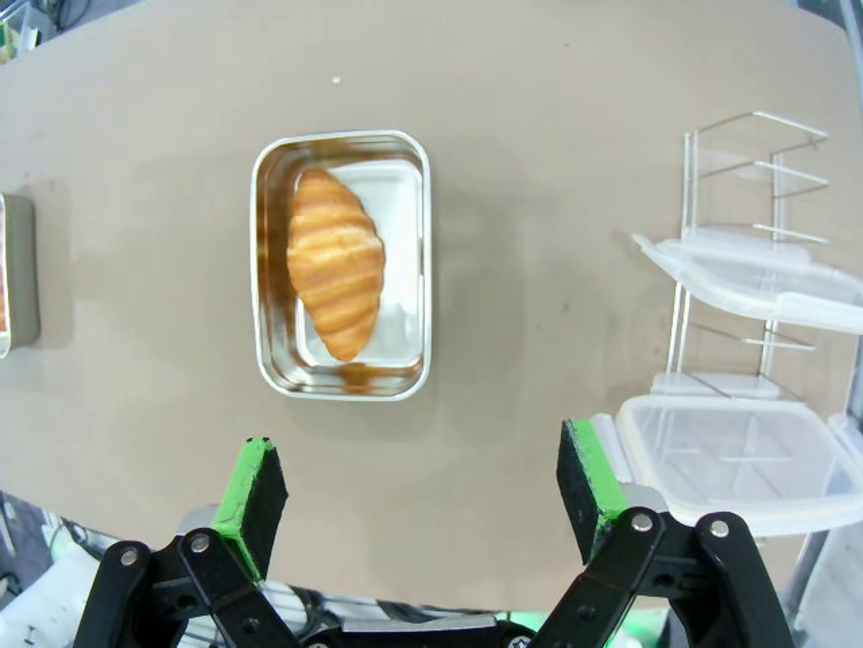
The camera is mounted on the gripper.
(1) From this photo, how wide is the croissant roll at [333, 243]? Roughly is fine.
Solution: about 7 centimeters
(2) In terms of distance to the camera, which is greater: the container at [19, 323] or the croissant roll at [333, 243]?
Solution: the container
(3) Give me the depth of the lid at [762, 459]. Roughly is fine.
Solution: about 27 centimeters
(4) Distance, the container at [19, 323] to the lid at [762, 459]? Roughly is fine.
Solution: about 69 centimeters
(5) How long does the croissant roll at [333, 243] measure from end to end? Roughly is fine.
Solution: about 13 centimeters
